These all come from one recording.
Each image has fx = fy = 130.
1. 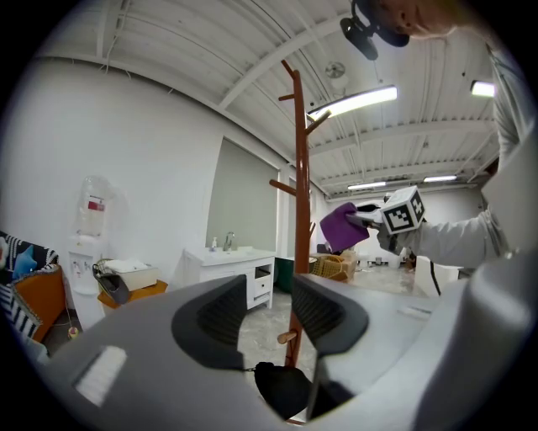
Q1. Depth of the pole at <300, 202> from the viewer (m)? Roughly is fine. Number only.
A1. 0.3

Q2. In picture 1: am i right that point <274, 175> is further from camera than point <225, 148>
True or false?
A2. True

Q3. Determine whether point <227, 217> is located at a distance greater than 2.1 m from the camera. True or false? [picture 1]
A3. False

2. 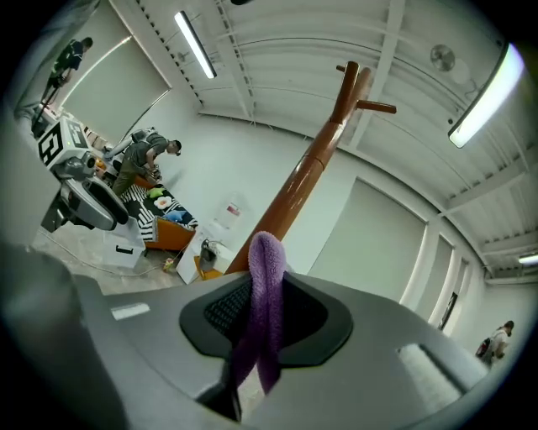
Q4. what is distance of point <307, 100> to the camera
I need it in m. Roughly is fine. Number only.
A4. 1.3

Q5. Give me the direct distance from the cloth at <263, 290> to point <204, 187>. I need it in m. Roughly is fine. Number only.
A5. 2.1

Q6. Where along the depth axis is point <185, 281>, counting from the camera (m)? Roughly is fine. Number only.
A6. 1.2

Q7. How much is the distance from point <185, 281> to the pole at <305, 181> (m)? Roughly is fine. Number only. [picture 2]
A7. 1.7

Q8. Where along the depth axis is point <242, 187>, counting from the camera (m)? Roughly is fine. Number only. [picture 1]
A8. 1.9

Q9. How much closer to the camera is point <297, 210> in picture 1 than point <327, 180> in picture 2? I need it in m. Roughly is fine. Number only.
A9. 1.3

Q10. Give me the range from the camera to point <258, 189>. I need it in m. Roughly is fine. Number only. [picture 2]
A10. 1.7

